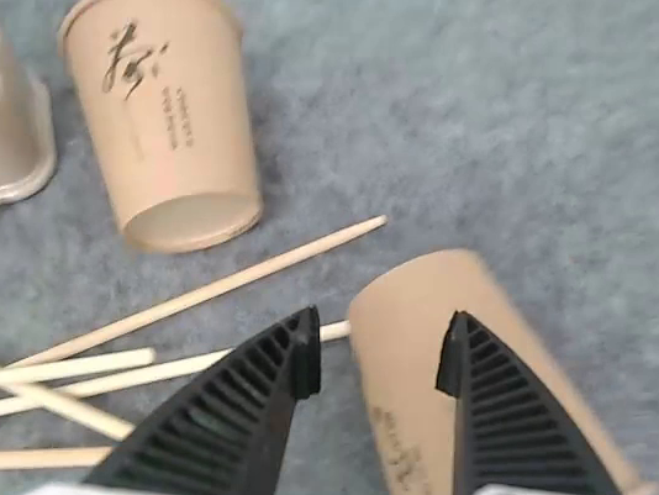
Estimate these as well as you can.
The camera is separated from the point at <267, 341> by 119 millimeters.
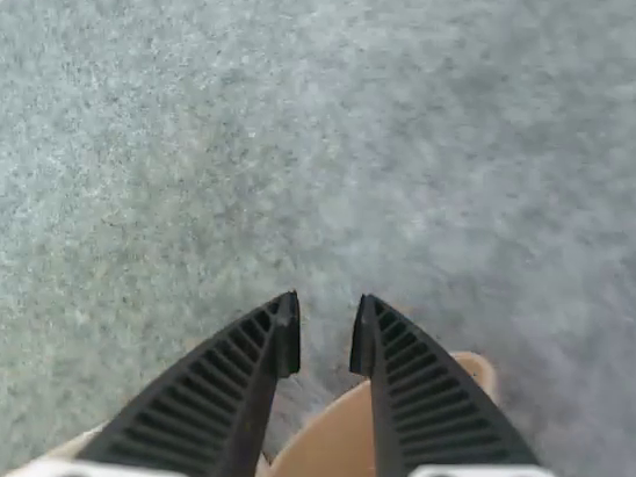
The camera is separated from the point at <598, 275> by 171 millimeters.
